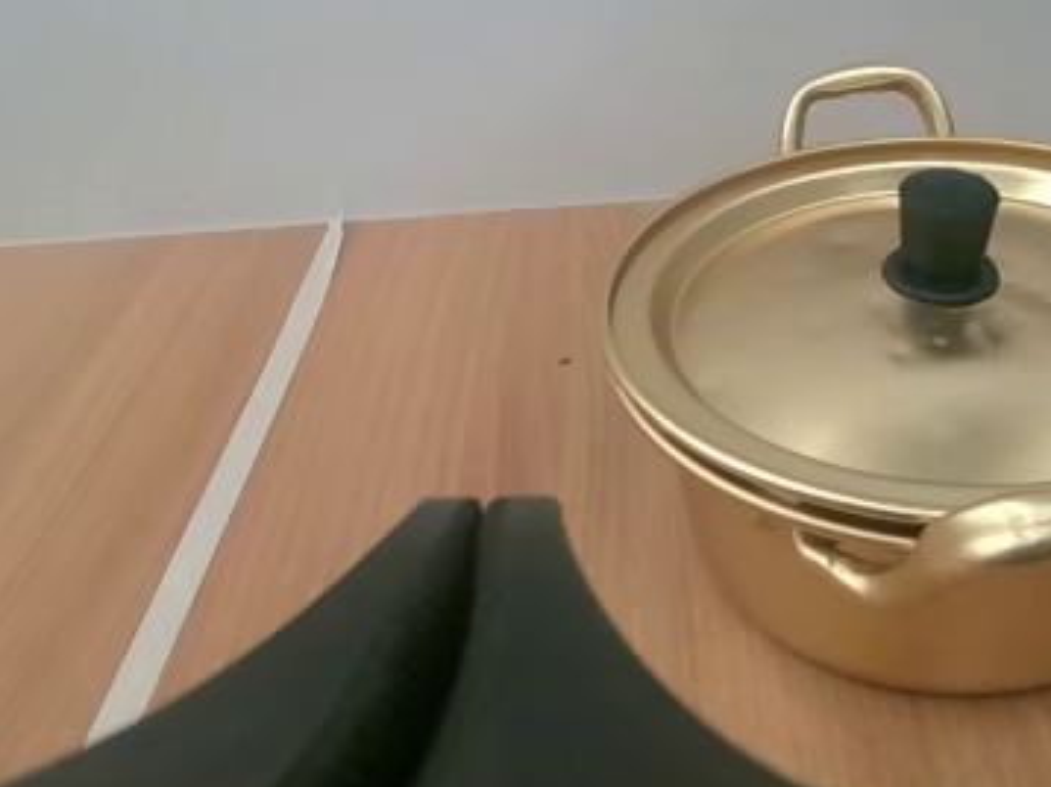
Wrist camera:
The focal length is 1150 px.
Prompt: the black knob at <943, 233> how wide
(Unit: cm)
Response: 2.1cm.

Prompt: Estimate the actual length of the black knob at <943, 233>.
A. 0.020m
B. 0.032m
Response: B

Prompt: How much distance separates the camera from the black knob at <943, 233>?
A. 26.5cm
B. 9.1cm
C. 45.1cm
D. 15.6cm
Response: A

